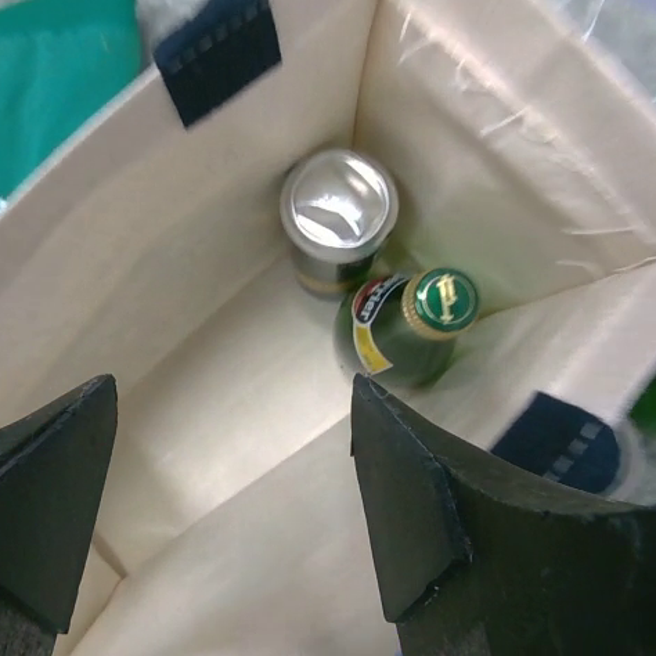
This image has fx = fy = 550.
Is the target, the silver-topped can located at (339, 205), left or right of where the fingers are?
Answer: right
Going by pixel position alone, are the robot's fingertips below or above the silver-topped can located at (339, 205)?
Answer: below
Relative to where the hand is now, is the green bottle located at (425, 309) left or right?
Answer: right
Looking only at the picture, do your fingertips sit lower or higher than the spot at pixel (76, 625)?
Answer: higher
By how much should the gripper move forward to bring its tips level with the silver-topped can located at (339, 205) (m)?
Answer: 0.123 meters
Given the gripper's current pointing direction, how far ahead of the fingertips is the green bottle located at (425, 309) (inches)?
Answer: 2.2 inches
